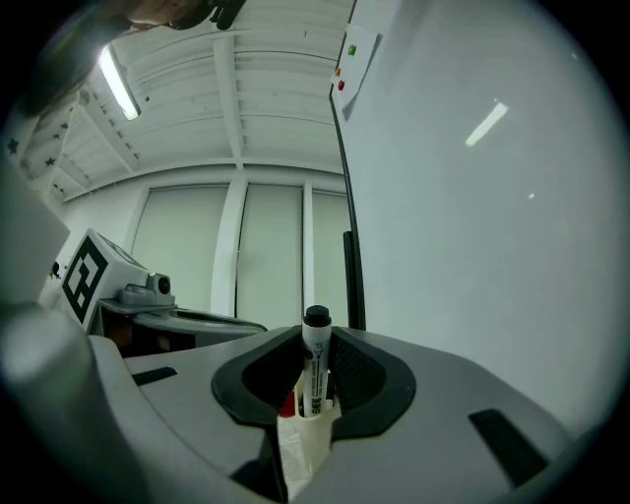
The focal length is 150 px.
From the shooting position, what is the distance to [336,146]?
1731mm

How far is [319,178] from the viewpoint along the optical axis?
200.1cm

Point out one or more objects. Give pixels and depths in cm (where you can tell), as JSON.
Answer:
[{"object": "black cap", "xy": [317, 316], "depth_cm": 8.6}, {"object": "cream-coloured holder", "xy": [301, 448]}]

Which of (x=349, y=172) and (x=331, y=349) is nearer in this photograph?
(x=331, y=349)

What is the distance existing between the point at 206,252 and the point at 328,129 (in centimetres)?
214.4

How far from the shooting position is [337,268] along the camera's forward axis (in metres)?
1.977

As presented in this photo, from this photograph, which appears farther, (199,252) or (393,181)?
(199,252)

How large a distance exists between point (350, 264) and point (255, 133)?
206.9 cm

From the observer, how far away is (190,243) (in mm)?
1617

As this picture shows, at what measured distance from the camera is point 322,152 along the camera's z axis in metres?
1.822

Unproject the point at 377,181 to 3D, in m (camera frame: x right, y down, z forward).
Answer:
(0.088, -0.097, 0.191)

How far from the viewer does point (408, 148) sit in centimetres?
12.6

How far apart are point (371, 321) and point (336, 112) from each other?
0.555m

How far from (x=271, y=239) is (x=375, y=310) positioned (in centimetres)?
183.3

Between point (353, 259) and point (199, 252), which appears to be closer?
point (353, 259)

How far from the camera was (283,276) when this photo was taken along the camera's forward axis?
183.5cm

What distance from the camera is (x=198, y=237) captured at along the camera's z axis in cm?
165.6

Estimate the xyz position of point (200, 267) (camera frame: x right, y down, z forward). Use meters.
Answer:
(-1.446, 0.220, 1.594)
